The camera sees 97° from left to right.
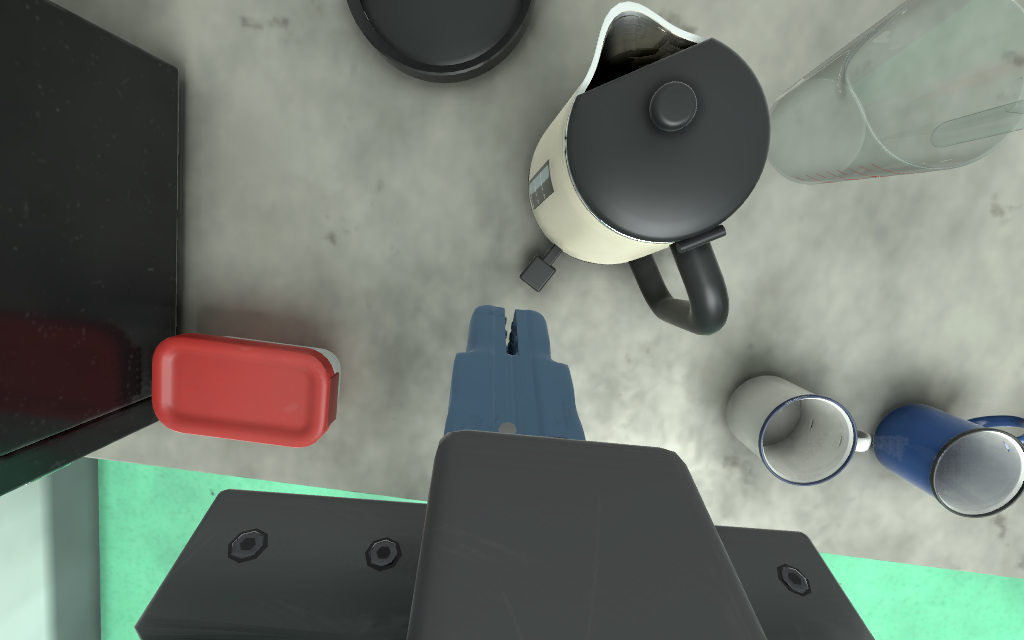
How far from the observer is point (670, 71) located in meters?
0.254

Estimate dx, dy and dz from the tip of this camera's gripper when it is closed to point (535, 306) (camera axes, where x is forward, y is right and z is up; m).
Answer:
(0.325, 0.028, 0.022)

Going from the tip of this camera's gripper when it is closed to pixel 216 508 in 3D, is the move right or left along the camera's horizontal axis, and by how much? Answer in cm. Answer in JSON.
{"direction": "left", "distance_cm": 3.9}

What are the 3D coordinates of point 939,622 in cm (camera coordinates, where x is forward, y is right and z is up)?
(141.8, 133.6, -94.6)

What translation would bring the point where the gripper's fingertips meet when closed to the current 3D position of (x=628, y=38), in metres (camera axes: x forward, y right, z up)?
(0.119, 0.074, 0.179)

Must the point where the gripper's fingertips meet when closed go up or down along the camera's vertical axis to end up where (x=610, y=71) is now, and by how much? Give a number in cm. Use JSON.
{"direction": "up", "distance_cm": 18.7}

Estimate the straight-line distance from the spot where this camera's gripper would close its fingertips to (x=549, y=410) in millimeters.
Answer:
53

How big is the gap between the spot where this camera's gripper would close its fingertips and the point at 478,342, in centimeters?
2.9

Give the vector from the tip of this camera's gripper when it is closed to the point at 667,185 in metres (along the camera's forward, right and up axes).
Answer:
(0.104, 0.092, 0.085)

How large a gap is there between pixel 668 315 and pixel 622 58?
0.192 metres

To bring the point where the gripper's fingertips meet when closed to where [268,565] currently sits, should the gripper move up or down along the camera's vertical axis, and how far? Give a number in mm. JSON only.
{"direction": "down", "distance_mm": 24}

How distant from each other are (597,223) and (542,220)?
5.41 inches

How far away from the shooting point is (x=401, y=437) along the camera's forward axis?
1.670 ft

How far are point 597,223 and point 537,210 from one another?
5.56 inches

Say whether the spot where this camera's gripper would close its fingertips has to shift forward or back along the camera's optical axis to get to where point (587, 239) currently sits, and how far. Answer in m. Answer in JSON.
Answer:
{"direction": "forward", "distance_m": 0.182}

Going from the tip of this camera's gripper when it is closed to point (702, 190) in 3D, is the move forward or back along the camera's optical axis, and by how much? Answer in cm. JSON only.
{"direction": "forward", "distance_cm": 10.4}

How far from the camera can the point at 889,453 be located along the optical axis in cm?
47.4

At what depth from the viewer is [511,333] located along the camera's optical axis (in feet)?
0.493

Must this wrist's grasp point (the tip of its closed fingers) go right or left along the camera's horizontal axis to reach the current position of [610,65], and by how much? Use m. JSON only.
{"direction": "right", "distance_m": 0.070}

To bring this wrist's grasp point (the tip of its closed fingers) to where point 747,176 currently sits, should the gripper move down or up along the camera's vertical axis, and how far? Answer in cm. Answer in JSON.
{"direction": "up", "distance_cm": 9.1}
